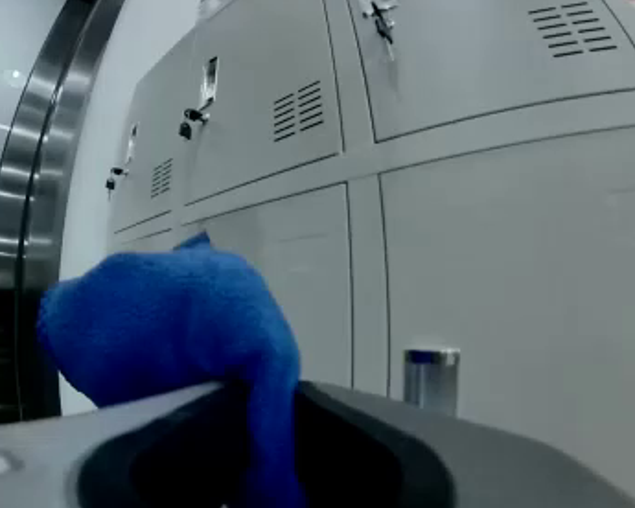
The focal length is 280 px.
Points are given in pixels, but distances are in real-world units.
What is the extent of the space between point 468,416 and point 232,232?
29.9cm

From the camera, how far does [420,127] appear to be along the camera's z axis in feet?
0.755

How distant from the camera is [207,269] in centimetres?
9.5

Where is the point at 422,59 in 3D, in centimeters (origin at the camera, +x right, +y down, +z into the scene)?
(10.7, -18.4, 23.2)

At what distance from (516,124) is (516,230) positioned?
3.37 inches

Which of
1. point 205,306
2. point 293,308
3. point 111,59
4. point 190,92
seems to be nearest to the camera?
point 205,306

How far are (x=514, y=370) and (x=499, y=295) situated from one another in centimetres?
5.5

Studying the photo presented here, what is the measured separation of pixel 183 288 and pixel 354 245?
18.0 centimetres

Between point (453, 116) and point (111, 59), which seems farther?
point (111, 59)

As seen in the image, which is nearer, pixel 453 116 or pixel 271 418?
pixel 271 418

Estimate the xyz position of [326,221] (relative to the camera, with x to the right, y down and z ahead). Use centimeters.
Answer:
(0.9, -3.1, 26.5)

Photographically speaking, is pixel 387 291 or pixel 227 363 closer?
pixel 227 363

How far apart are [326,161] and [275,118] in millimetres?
103

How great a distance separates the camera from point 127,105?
602mm

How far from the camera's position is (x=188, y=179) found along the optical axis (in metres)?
0.391

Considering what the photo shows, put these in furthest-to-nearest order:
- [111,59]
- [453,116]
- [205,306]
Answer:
[111,59], [453,116], [205,306]

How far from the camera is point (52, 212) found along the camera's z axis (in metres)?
0.444

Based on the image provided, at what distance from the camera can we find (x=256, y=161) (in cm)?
32.1

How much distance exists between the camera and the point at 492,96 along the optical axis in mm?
200

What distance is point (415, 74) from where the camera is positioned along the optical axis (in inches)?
9.26

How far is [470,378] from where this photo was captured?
0.191 meters

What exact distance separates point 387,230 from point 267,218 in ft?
0.437

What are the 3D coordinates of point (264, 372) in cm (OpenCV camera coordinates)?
(-1.9, 4.5, 9.8)
